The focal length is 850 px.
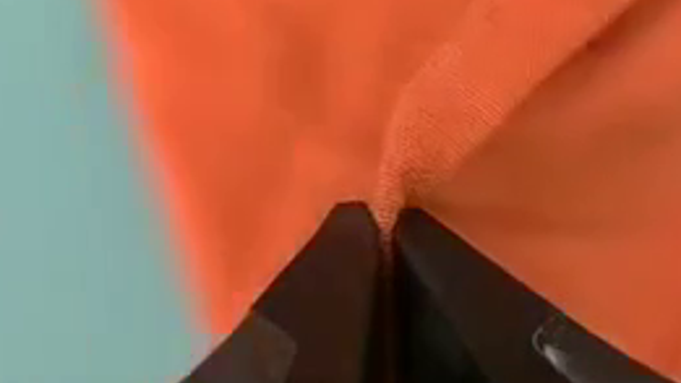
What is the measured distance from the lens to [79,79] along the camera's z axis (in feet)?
0.962

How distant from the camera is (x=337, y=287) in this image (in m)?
0.082

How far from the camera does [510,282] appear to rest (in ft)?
0.276

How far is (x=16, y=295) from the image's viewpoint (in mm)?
288

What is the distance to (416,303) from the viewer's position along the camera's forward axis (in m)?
0.087

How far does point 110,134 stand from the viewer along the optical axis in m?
0.285

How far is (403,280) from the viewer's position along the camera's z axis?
0.091 metres

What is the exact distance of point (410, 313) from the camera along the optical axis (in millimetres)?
90

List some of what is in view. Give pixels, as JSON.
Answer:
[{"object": "towel", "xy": [423, 141]}]
